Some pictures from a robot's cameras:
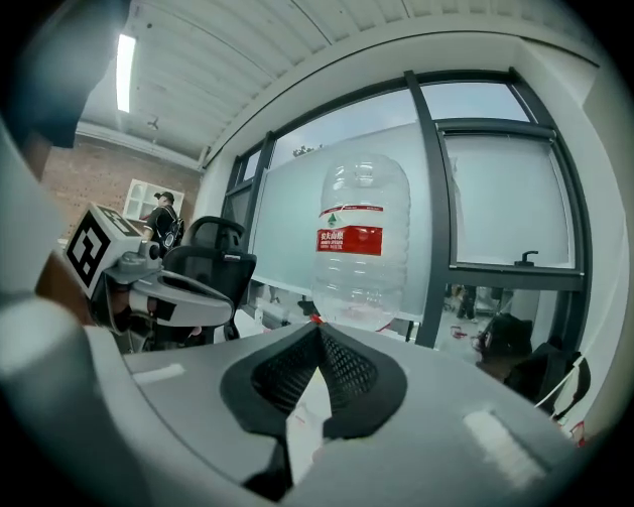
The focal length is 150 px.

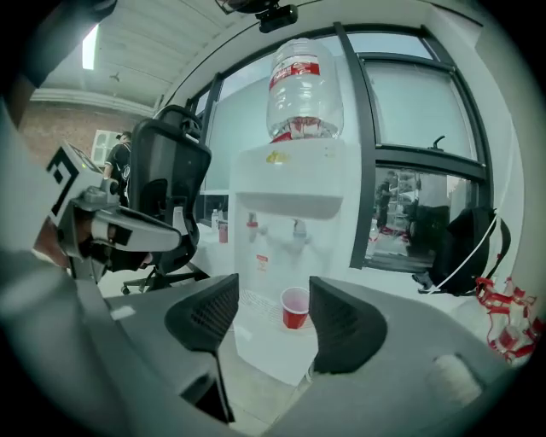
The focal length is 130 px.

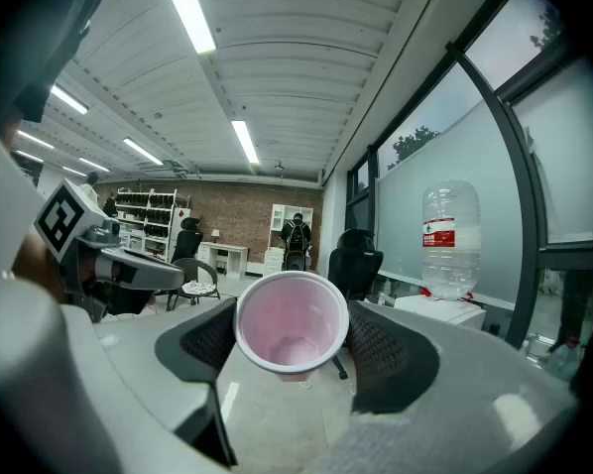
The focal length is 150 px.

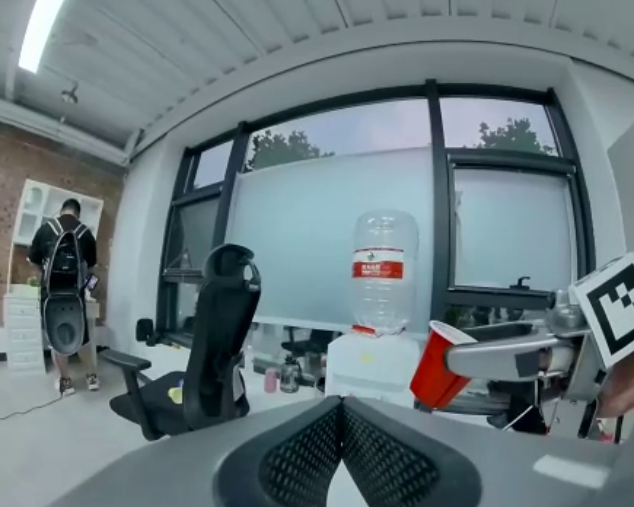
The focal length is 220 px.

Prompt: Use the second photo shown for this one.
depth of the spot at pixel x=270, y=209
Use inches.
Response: 11.1 in

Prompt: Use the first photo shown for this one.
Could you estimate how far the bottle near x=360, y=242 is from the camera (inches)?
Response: 11.1 in

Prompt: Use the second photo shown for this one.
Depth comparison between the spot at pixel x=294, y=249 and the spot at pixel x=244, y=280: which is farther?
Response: The spot at pixel x=244, y=280

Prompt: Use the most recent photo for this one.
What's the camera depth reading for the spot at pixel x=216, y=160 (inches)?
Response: 86.5 in

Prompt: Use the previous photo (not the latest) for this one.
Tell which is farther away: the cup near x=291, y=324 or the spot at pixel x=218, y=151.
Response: The spot at pixel x=218, y=151

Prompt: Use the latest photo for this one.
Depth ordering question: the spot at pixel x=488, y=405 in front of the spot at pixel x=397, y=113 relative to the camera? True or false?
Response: True

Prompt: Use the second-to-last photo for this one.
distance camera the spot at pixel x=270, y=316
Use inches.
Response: 3.9 in

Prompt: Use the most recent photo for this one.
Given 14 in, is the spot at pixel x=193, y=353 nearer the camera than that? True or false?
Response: False

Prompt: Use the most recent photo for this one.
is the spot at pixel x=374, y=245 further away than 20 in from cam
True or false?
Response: True

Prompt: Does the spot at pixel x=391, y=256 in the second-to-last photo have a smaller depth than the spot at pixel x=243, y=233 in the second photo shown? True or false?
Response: False

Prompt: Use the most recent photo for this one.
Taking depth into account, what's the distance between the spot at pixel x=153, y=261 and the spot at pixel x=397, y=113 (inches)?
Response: 98.1 in

